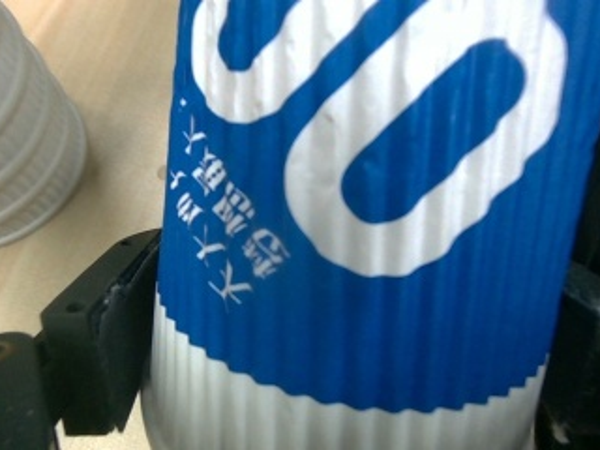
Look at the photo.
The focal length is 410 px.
point [102, 23] behind point [92, 360] (depth):
0.120 metres.
camera range to point [227, 169]:
0.043 metres.
the cup at [372, 216] camera depth:
0.040 metres.
true distance the cup at [372, 216] to point [96, 329]:
0.045 metres.
point [96, 329] depth:
0.059 metres.
